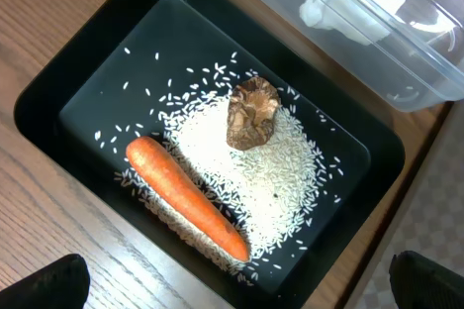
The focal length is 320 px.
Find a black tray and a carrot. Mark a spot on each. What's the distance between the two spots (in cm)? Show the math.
Black tray: pixel (164, 16), depth ~ 29.6 cm
Carrot: pixel (153, 163), depth ~ 25.3 cm
Offset in the image plane ~ 13.5 cm
Depth offset = 29.6 - 25.3 = 4.3 cm
Straight-line distance = sqrt(offset in the image plane**2 + depth offset**2) = sqrt(13.5**2 + 4.3**2) = 14.2 cm
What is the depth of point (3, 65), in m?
0.284
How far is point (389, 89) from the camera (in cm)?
28.2
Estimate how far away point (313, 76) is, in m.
0.270
